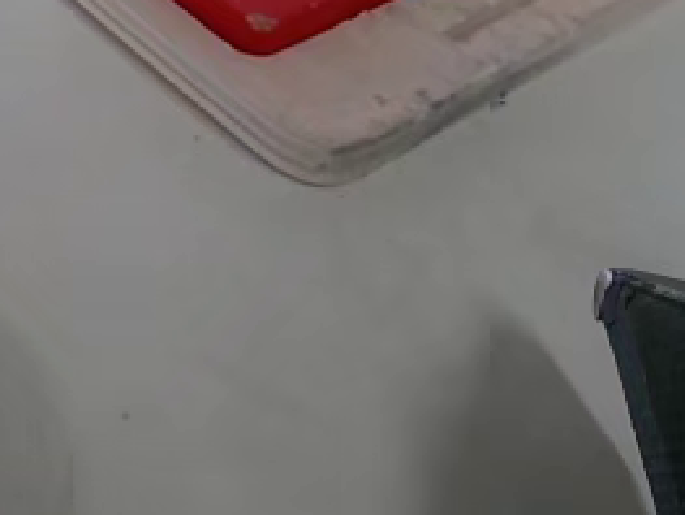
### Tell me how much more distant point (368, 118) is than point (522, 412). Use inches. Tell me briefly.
By about 1.1 inches.

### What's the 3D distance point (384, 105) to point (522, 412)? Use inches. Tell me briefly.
About 1.9 inches, straight-line.

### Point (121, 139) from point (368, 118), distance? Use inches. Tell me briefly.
Around 1.3 inches.

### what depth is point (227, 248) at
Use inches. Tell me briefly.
I'd estimate 4.7 inches.

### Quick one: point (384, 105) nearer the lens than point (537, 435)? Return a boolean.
false

